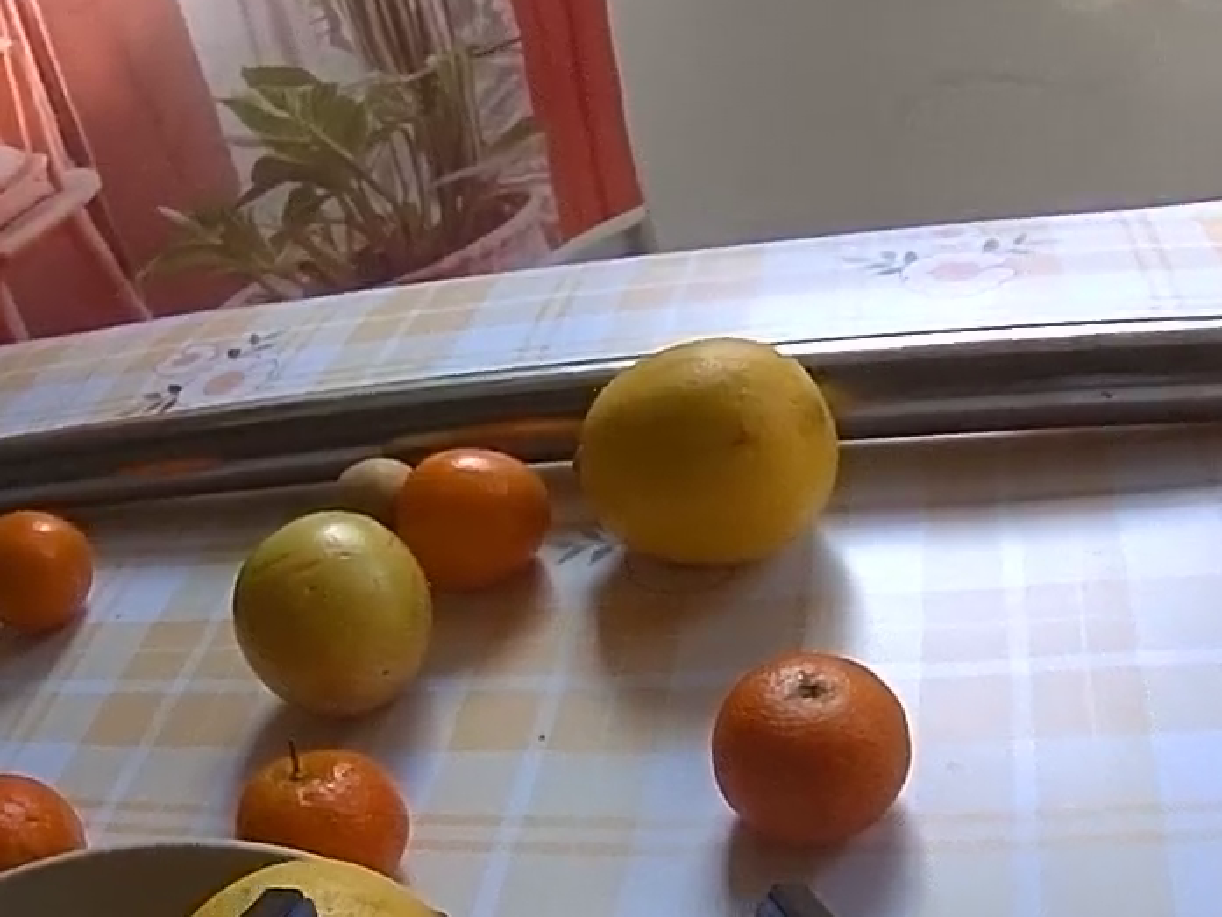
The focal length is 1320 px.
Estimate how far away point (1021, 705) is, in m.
0.262
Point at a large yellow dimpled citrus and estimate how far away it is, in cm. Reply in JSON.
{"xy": [707, 453], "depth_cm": 29.2}
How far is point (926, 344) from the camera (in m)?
0.327
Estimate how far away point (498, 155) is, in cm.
114.3
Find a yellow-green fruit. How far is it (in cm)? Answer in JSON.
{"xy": [328, 595], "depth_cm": 29.0}
